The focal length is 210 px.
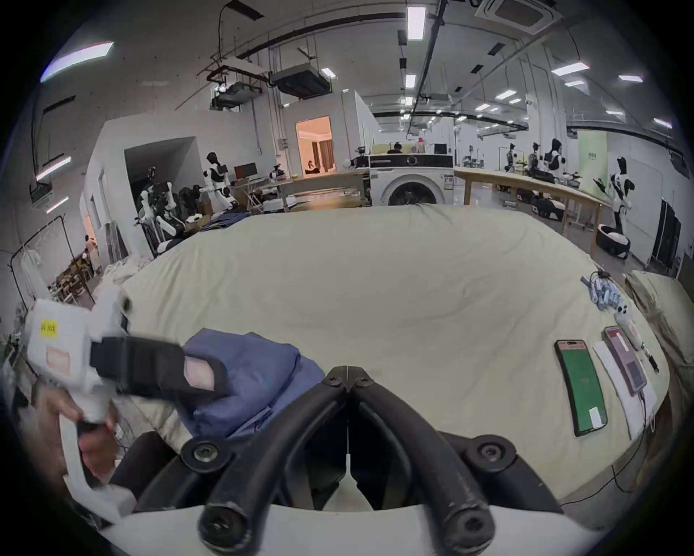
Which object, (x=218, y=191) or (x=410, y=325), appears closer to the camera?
(x=410, y=325)

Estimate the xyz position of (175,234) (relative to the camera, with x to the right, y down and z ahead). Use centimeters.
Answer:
(-242.0, -62.2, 220.3)

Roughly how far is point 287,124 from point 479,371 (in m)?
7.276

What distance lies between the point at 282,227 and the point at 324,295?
58.4 centimetres

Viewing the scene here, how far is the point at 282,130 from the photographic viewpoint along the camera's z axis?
5.135 metres

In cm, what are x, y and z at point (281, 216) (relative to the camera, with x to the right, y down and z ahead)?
(-37.7, -35.2, 110.1)

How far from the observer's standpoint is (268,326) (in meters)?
0.332

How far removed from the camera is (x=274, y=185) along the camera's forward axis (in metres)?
1.542

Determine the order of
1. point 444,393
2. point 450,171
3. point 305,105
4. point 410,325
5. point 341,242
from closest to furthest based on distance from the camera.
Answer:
1. point 444,393
2. point 410,325
3. point 341,242
4. point 450,171
5. point 305,105

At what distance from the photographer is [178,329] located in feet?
1.091

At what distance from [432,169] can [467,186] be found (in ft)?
0.966

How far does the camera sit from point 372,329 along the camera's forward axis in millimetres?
306

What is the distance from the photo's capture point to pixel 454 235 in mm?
583

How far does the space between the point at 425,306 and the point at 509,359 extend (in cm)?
16.5

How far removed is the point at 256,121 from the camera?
4577mm

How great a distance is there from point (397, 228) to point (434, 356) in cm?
50.5

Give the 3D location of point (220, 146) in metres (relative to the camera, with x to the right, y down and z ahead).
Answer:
(-3.262, -3.402, 3.930)

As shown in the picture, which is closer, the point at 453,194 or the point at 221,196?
the point at 453,194

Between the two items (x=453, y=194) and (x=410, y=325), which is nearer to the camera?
(x=410, y=325)

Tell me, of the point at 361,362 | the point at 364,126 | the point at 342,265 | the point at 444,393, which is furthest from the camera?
the point at 364,126

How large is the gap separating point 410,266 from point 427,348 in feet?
0.746

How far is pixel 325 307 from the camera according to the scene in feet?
1.181

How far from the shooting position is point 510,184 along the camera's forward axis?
1034 millimetres
